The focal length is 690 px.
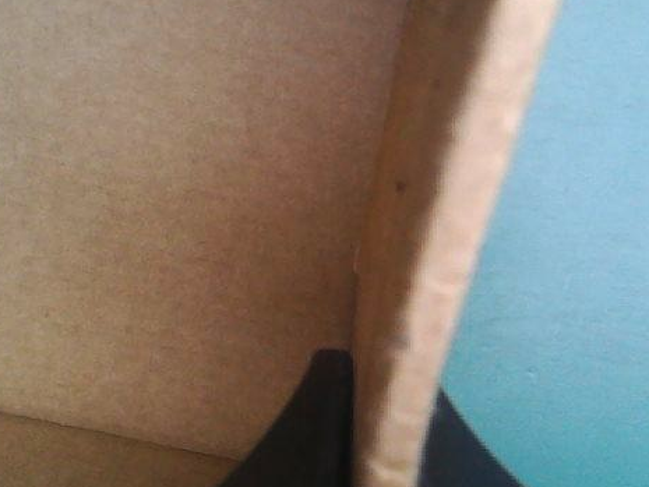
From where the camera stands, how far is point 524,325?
19.6cm

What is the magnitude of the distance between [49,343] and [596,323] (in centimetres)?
14.9

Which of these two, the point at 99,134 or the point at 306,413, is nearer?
the point at 306,413

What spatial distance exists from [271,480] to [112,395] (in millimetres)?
118

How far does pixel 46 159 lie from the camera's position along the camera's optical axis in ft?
0.554

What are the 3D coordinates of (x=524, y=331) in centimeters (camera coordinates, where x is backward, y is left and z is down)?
(-19.6, -5.7, 2.5)

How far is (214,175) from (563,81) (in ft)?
0.316

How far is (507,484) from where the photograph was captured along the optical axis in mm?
79

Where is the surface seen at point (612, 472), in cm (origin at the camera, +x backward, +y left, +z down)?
(-20.3, -8.5, 6.7)

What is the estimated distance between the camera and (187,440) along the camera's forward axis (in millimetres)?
186

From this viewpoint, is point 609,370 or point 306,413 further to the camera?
point 609,370

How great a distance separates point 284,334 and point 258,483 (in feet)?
0.321

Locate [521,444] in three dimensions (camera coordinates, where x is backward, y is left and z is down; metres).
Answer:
(-0.203, -0.058, 0.059)

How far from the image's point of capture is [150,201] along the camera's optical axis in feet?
0.563

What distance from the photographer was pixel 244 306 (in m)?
0.176

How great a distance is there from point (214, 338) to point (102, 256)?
3.5 cm

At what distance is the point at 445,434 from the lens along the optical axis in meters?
0.090

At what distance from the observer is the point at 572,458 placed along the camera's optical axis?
0.665 feet

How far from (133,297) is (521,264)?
10.5 centimetres

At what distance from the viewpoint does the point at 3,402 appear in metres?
0.189
